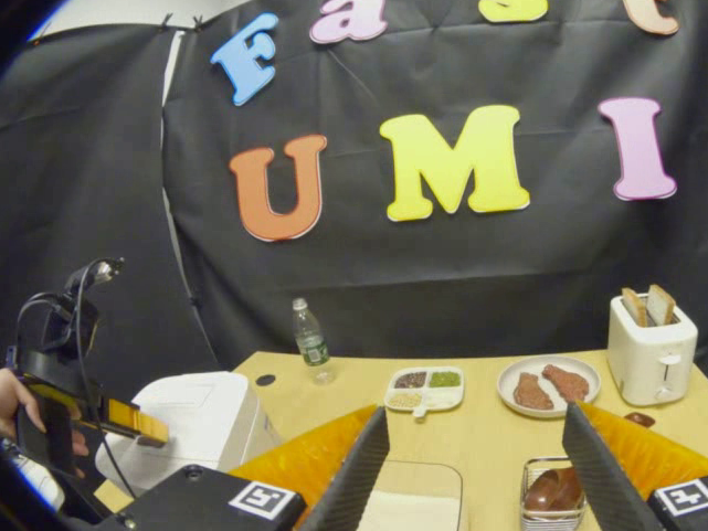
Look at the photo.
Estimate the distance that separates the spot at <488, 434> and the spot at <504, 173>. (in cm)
65.4 cm
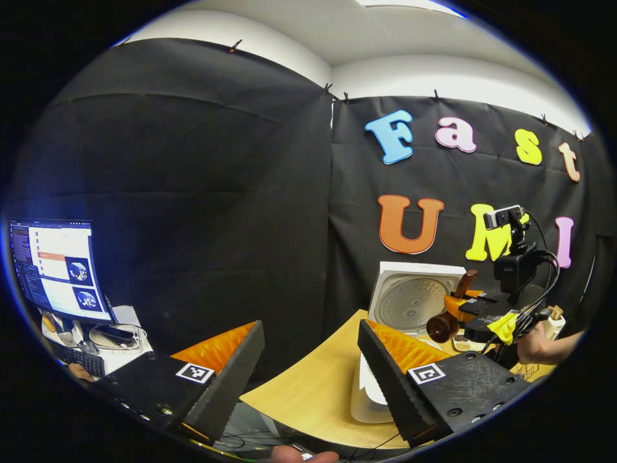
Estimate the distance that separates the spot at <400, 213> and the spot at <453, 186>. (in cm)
29.9 cm
